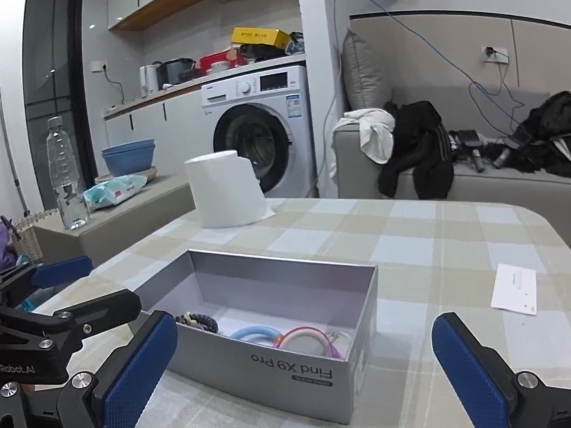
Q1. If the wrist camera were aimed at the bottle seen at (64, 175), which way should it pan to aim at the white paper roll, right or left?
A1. Right

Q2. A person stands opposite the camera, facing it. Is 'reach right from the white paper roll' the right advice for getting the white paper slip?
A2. No

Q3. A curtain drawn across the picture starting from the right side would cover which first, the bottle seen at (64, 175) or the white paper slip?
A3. The white paper slip

